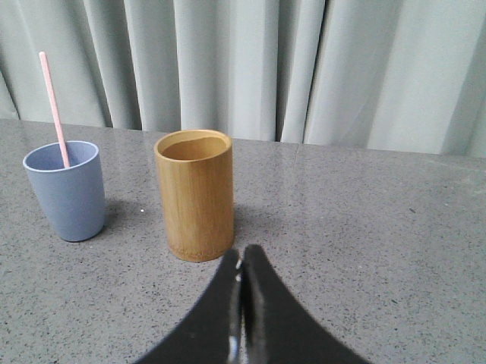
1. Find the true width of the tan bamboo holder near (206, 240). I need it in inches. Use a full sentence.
A gripper closing on the tan bamboo holder near (206, 240) needs an opening of about 2.9 inches.
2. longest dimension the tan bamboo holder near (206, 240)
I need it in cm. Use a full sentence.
Taking its longest dimension, the tan bamboo holder near (206, 240) measures about 14.6 centimetres.
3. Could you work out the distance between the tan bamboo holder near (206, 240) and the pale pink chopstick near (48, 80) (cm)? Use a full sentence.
In the real scene, the tan bamboo holder near (206, 240) and the pale pink chopstick near (48, 80) are separated by 26.3 centimetres, point to point.
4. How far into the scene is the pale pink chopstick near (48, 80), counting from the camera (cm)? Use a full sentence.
In camera coordinates, the pale pink chopstick near (48, 80) has a depth of 43.8 centimetres.
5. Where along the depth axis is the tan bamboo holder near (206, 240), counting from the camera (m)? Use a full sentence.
In this image, the depth of the tan bamboo holder near (206, 240) is roughly 0.404 metres.
